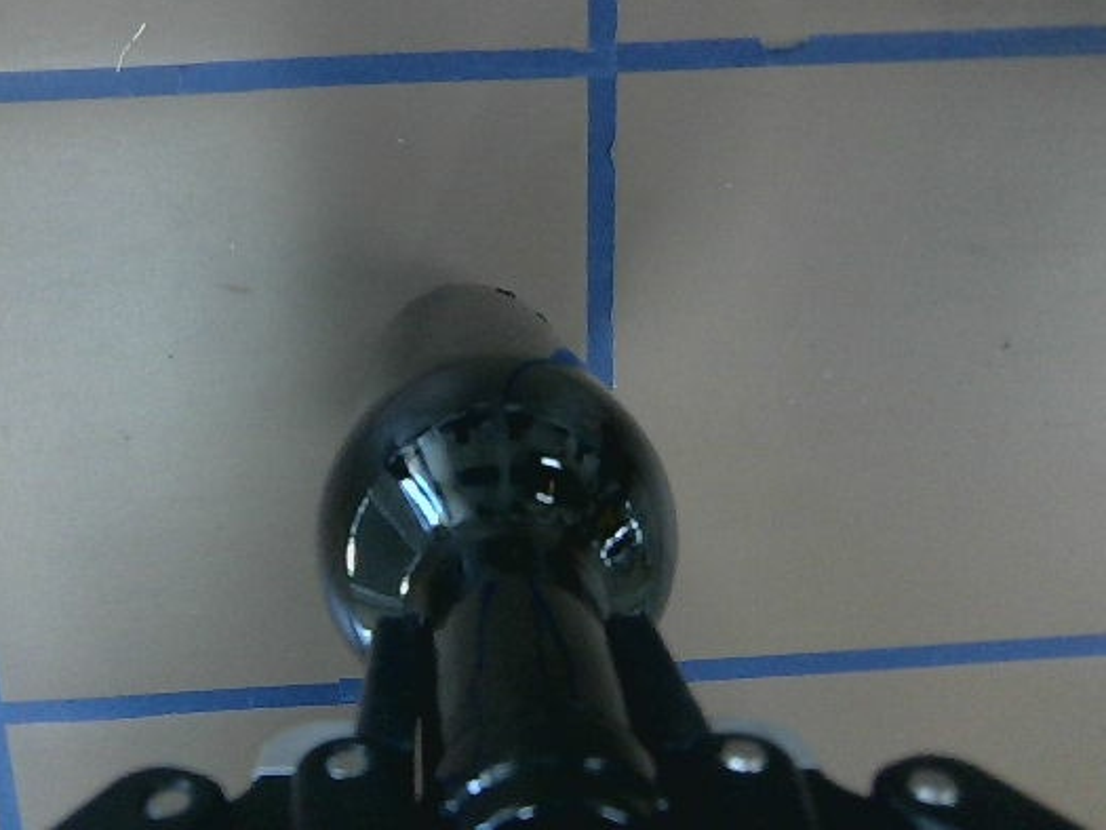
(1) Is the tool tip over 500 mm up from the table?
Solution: No.
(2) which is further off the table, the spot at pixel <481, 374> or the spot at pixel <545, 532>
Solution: It's the spot at pixel <545, 532>.
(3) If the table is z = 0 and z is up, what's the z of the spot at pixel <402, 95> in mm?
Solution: Its height is 0 mm.
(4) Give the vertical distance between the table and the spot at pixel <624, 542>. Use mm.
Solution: Its height is 176 mm.
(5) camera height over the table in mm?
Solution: It's 342 mm up.
